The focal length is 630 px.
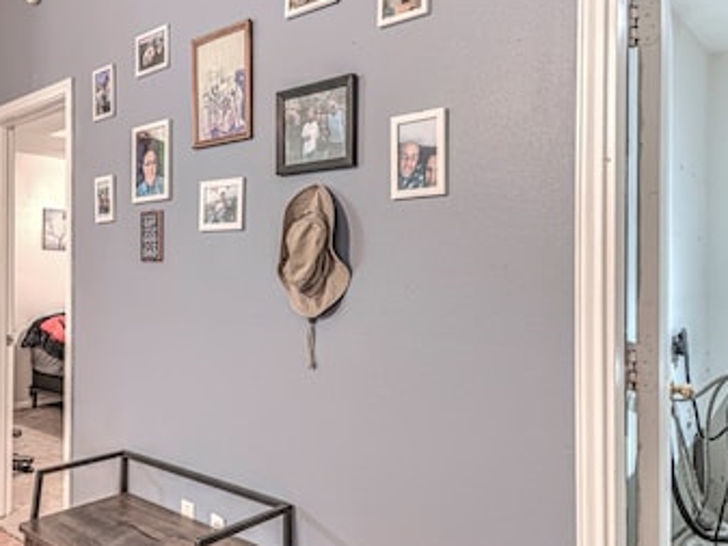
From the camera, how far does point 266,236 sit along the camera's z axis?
1833mm

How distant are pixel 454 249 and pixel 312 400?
1.97 feet

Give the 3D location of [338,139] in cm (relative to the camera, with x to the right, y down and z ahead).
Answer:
(-7, -35, 164)

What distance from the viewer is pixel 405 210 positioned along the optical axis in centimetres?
153

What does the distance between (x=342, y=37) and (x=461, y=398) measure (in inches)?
38.0

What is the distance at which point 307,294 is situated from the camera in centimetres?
170

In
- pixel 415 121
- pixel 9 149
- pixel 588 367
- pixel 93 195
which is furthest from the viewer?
pixel 9 149

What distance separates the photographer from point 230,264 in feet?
6.34

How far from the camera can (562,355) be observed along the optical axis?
51.4 inches

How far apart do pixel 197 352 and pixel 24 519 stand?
1.90 metres

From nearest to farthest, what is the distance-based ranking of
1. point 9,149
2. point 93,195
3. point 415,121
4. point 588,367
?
point 588,367
point 415,121
point 93,195
point 9,149

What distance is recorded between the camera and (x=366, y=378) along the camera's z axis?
1.61m

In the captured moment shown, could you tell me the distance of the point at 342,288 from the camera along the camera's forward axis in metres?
1.63

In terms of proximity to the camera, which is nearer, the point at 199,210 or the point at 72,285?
the point at 199,210

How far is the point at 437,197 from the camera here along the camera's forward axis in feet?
4.84

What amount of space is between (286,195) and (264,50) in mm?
438

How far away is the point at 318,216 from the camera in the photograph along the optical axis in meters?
1.65

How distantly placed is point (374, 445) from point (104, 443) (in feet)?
4.47

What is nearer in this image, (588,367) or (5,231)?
(588,367)

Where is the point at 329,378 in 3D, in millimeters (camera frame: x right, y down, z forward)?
(-97, 285, 1682)

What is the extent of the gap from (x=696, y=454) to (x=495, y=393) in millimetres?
2241

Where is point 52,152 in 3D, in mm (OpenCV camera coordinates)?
(-2993, -1159, 5875)

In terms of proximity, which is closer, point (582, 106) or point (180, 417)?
point (582, 106)
